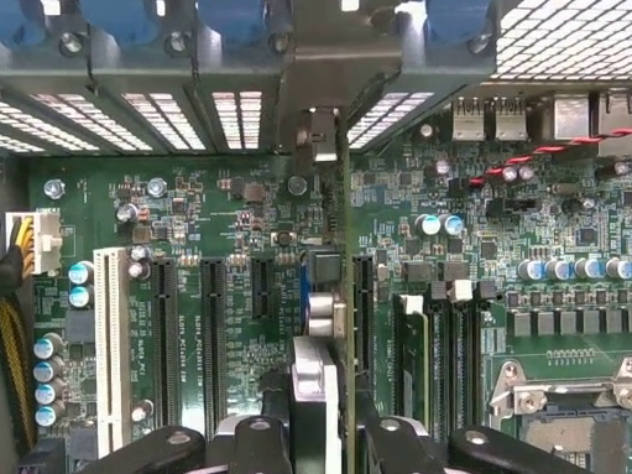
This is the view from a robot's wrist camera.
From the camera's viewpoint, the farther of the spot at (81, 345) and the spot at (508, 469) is the spot at (81, 345).
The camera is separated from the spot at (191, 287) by 20 cm.
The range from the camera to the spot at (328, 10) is 9 cm.
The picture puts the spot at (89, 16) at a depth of 8 cm.
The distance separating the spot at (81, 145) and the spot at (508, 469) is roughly 16 cm.
